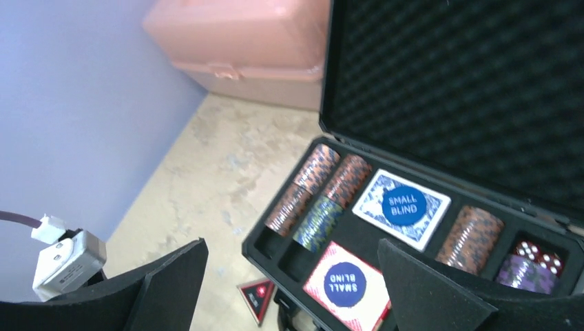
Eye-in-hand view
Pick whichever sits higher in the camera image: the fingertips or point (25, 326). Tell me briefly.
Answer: In the camera image, the fingertips appear higher than point (25, 326).
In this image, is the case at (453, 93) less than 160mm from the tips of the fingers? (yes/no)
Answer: No.
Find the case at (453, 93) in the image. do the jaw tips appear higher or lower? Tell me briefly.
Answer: The jaw tips are lower in the image.
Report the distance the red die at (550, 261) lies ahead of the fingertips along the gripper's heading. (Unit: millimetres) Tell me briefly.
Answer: Approximately 55mm.
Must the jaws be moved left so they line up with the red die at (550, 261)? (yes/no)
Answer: No.
